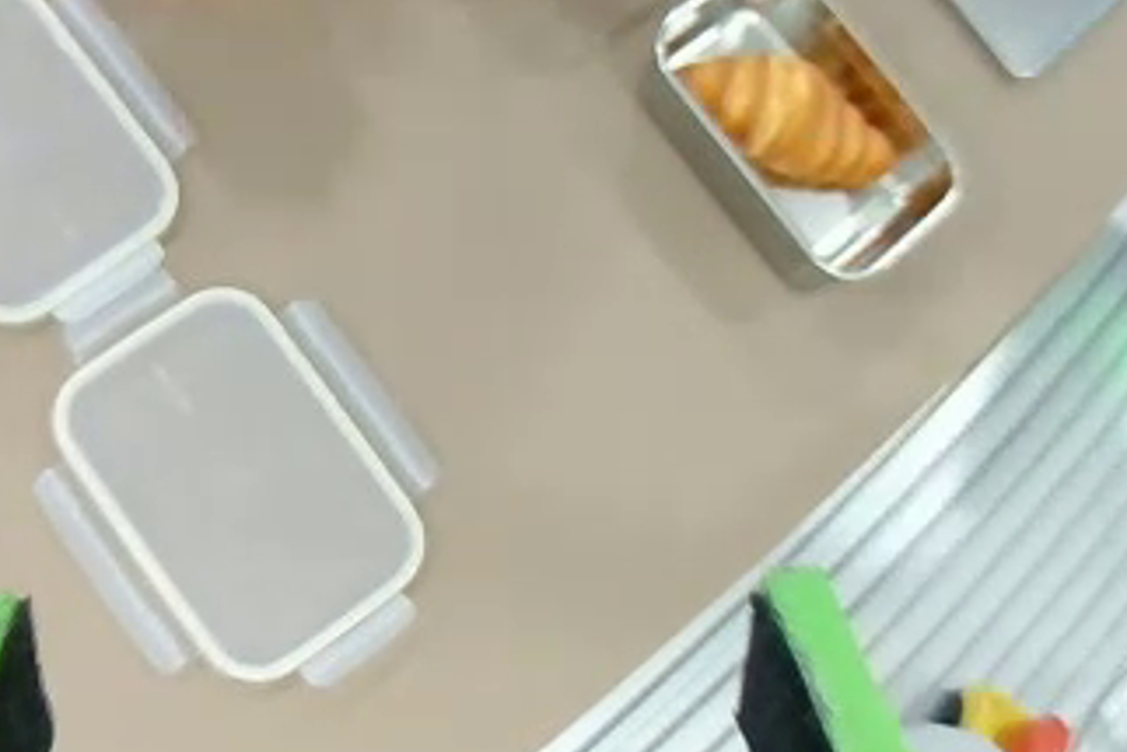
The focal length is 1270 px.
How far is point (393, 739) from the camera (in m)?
0.615
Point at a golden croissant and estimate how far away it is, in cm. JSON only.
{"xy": [771, 103], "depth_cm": 71.3}
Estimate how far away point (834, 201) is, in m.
0.741
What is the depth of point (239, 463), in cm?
64.3
